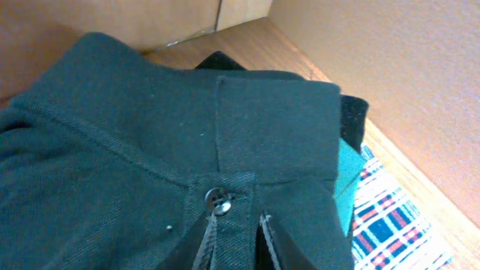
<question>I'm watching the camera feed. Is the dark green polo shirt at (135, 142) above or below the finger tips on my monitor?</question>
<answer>The dark green polo shirt at (135, 142) appears above the finger tips in the photo.</answer>
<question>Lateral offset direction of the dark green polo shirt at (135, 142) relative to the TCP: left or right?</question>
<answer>Left, that's it.</answer>
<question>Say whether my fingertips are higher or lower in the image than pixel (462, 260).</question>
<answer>The fingertips are higher in the image.</answer>
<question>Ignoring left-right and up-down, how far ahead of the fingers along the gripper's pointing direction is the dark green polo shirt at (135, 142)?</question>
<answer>Around 7.5 cm forward.</answer>
